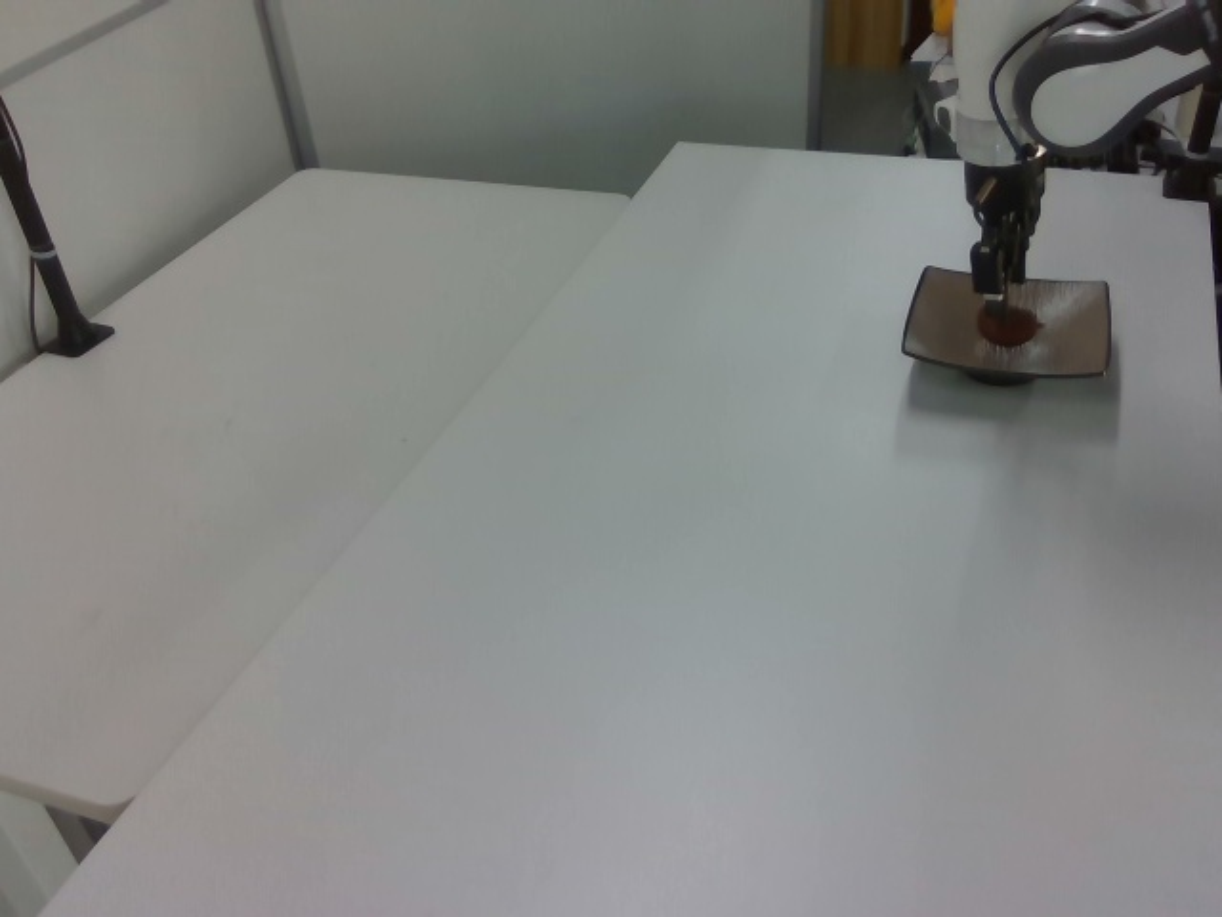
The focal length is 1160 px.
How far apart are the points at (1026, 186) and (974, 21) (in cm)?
17.5
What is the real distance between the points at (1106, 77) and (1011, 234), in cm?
25.8
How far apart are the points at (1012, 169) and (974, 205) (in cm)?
5.1
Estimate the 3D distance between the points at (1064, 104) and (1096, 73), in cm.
3.2
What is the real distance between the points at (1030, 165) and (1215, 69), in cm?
23.4
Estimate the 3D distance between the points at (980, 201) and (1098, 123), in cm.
20.6
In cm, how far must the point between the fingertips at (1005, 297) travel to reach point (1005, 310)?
3.6
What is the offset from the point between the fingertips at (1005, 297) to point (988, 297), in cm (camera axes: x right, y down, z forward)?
-3.1, 0.5, -3.9
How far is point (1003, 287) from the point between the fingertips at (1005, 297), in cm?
7.3
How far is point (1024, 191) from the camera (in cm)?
112.1
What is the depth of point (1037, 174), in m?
1.117
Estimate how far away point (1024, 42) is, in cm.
101.8
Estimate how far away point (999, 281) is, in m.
1.163
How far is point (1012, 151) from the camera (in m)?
1.085
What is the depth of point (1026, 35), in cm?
101.4
